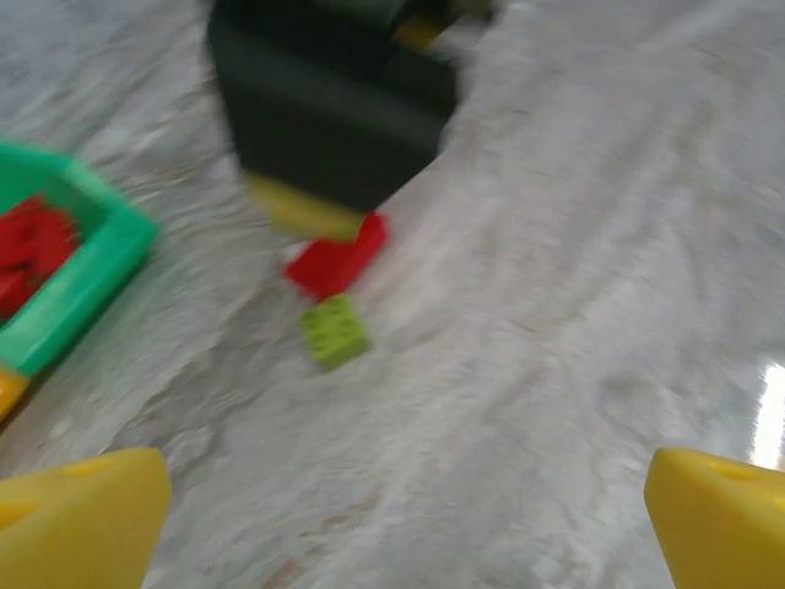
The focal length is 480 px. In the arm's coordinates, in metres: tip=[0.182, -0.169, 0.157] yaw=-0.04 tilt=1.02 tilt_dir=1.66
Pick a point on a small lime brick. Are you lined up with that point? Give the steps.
Small lime brick: at (336, 336)
Going straight down, the gripper lands at: (474, 545)
Gap right in the image ≈ -0.065 m
Gap up in the image ≈ 0.101 m
Image right, in the arm's axes = (cos(yaw), sin(yaw)) = (cos(-0.04), sin(-0.04)) = (0.999, -0.040)
Image up, in the arm's axes = (-sin(yaw), cos(yaw)) = (0.040, 0.999)
Move = gap right · image right + gap up · image up = -0.065 · (0.999, -0.040) + 0.101 · (0.040, 0.999) = (-0.061, 0.103) m
New position = tip + move = (0.182, -0.169) + (-0.061, 0.103) = (0.121, -0.066) m
Length of the move = √((-0.061)² + 0.103²) = 0.120 m
Lined up (within 0.02 m)? 0.120 ≥ 0.02, so no
